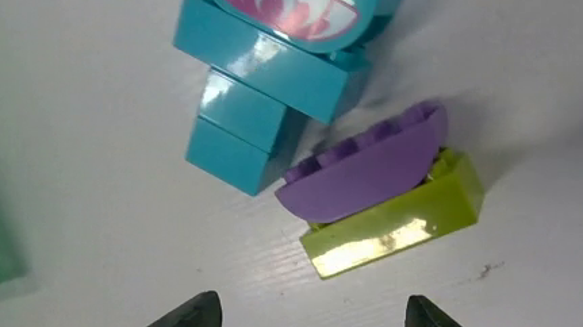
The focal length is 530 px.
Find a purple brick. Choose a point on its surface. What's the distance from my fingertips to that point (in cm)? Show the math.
Where the fingertips would meet: pixel (310, 307), depth ≈ 14.9 cm
Purple brick: pixel (367, 164), depth ≈ 17.9 cm
Forward = object depth − fingertip depth = 17.9 − 14.9 = 3.0 cm
Right of the fingertips ≈ 1.8 cm
Down from the fingertips ≈ -4.5 cm
Straight-line distance = √(forward² + right² + down²) = √(3.0² + 1.8² + (-4.5)²) = 5.7 cm
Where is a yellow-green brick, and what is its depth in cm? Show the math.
Position in the image: (401, 224)
Edges: (314, 268), (476, 176)
Apparent size = √((476 − 314)² + (268 − 176)²) = 186 px
Real size ≈ 6.9 cm
Depth = focal length × real size / apparent size = 530 × 6.9 / 186 = 19.7 cm
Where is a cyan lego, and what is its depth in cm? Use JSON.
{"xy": [279, 22], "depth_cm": 17.1}
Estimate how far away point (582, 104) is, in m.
0.18
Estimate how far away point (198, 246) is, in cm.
25.9
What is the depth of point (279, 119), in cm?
18.5
